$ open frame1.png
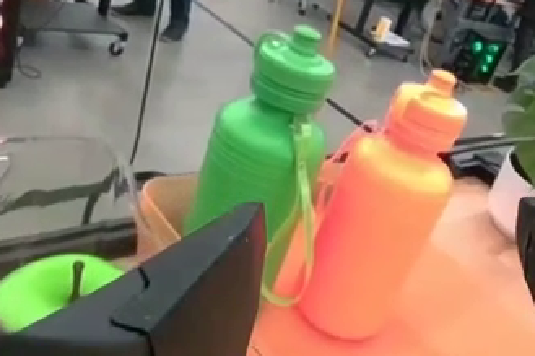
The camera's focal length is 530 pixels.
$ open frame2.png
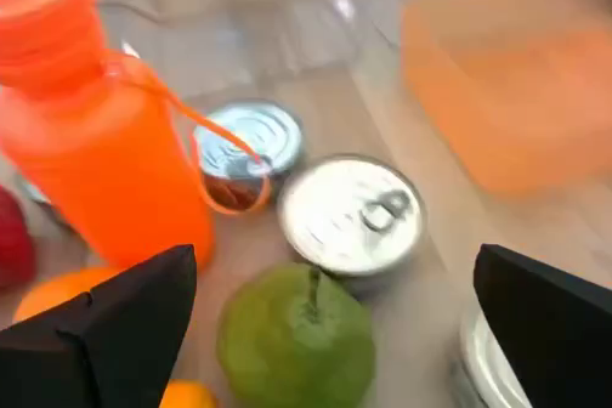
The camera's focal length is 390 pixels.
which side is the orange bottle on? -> left
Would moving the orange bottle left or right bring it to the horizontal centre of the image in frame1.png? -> left
